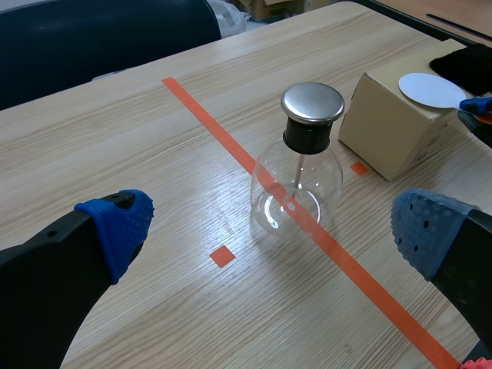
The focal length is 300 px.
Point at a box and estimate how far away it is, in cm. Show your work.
Pixel: (384, 131)
Edges: (359, 78), (448, 124)
Size in the image = sqrt((448 - 359)^2 + (124 - 78)^2) = 100 px
True size ≈ 11.2 cm
Depth = focal length * true size / size in the image = 300 * 11.2 / 100 = 33.6 cm
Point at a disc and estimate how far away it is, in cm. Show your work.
Pixel: (432, 88)
Edges: (399, 78), (461, 101)
Size in the image = sqrt((461 - 399)^2 + (101 - 78)^2) = 66 px
True size ≈ 6.9 cm
Depth = focal length * true size / size in the image = 300 * 6.9 / 66 = 31.4 cm
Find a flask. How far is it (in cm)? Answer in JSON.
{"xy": [296, 185], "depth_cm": 27.8}
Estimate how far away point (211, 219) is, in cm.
34.1
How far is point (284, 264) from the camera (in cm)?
31.2
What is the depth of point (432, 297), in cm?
29.6
